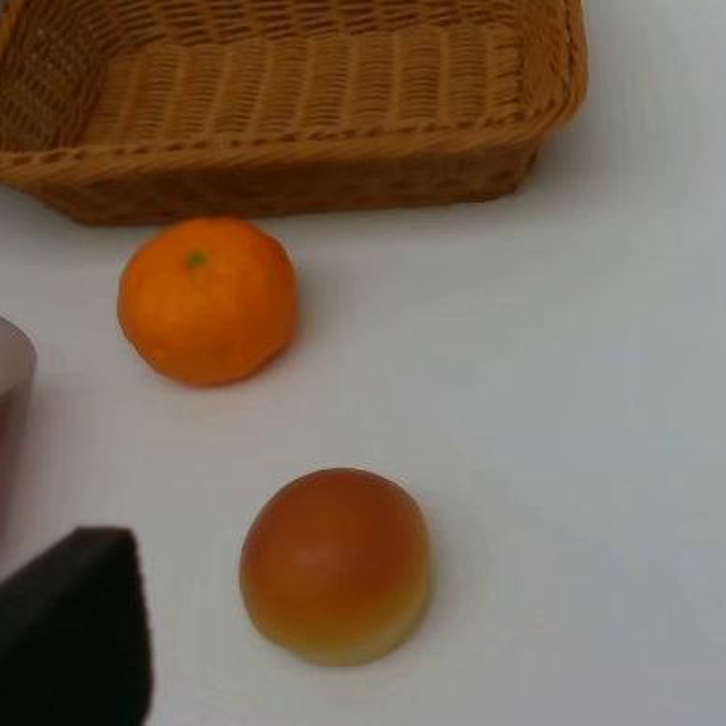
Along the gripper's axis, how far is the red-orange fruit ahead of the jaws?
20 centimetres
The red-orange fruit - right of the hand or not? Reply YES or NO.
NO
